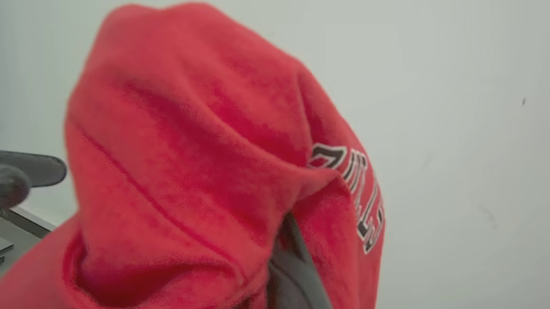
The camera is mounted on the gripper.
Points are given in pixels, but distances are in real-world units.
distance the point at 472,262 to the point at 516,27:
32.2 cm
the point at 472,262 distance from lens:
54.0 cm
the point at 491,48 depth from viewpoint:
48.4 cm
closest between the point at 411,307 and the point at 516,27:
the point at 516,27
